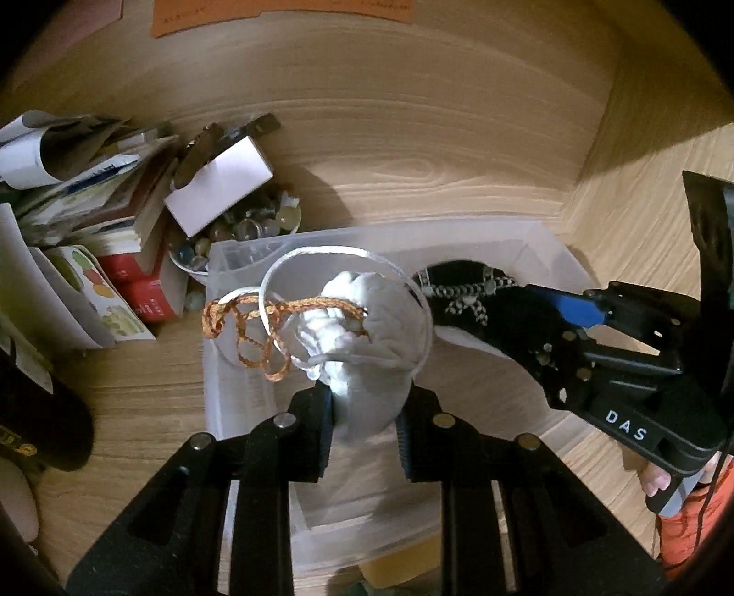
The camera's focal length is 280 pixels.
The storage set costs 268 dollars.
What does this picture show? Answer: It shows two black grippers working over a clear plastic bin, one of them holding a bunched white item with cords.
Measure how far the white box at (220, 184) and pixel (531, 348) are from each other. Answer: 19.8 centimetres
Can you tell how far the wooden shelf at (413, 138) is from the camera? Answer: 23.6 centimetres
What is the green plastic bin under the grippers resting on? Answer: The bin is clear, not green; it's on a wooden surface.
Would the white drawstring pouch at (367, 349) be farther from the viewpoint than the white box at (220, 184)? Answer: No
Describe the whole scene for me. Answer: A black gripper holds a bunched white item with a white cord and an orange-brown braided cord above a clear plastic bin on a wooden surface. Another black gripper, marked DAS, reaches in from the right next to a black item with a silver chain. Papers and books are stacked on the left, near a bowl of small round objects with a white box on top.
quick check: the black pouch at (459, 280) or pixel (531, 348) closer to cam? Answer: Pixel (531, 348)
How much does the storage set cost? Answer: The storage set costs 268 dollars.
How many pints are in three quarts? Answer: There are six pints in three quarts.
